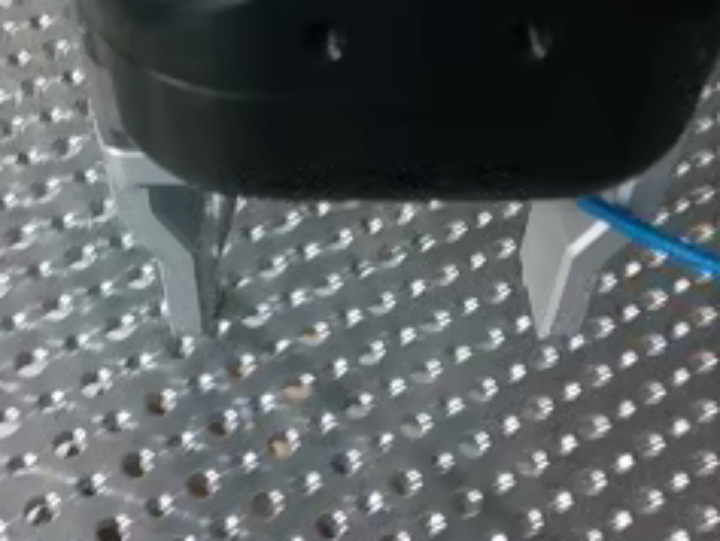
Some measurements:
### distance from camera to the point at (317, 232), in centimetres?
32.6 centimetres.

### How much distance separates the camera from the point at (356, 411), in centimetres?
29.5 centimetres.

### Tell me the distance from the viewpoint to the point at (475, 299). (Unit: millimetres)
328 millimetres.

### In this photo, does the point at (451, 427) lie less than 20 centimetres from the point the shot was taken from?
No.

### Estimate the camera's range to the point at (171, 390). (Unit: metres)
0.281 metres.

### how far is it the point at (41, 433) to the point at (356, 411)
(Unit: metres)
0.097 metres.

